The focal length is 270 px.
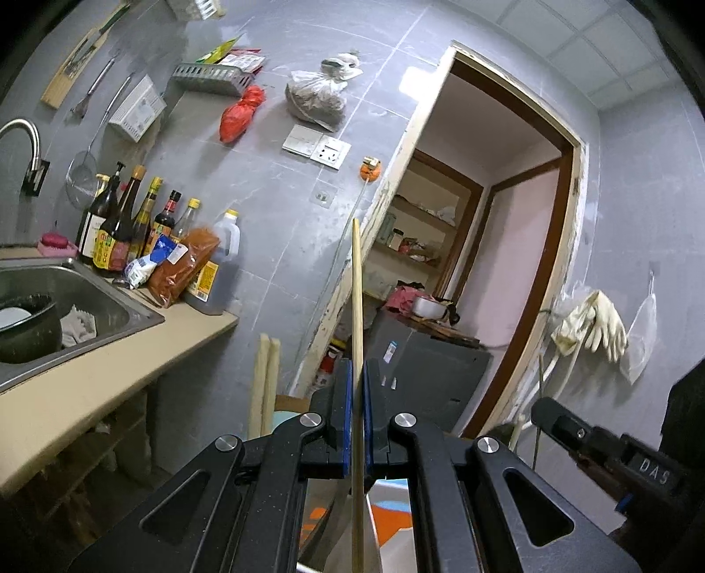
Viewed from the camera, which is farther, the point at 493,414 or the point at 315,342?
the point at 493,414

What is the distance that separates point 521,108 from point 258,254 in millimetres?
1208

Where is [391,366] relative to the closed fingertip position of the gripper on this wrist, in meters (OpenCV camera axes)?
(0.162, 0.264, 1.012)

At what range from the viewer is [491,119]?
53.74 inches

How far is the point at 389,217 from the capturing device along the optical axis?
6.576ft

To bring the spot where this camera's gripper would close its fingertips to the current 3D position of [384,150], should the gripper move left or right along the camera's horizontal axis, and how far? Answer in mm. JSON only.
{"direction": "right", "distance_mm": 84}

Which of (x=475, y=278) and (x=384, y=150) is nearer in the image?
(x=384, y=150)

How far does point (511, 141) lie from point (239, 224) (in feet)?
6.195

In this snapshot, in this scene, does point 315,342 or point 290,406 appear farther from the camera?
point 315,342

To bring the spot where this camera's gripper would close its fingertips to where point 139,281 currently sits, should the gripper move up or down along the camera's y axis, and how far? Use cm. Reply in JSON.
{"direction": "up", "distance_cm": 7.2}

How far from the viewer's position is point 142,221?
0.516 m

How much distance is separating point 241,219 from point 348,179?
30.3 centimetres

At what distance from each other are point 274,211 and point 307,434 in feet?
2.195

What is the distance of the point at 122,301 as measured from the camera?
1.282 ft

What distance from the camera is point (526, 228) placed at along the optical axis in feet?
4.274

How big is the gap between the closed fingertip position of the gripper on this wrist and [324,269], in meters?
0.577

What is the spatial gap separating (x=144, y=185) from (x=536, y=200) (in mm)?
1851

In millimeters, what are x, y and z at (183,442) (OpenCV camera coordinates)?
(-576, 487, 680)

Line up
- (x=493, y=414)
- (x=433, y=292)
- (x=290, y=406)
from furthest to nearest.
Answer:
(x=433, y=292)
(x=493, y=414)
(x=290, y=406)

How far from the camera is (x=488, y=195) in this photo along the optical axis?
6.116 feet

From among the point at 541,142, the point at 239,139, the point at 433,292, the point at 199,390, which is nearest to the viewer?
the point at 239,139

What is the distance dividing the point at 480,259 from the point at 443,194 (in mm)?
661

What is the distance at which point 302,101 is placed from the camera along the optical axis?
55.0cm

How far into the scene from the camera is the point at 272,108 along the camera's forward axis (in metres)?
0.617

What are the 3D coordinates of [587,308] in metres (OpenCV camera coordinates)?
(0.757, 0.035, 0.636)

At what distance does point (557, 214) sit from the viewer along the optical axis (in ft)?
2.814

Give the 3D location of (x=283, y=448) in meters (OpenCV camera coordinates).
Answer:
(-0.020, 0.042, 0.066)
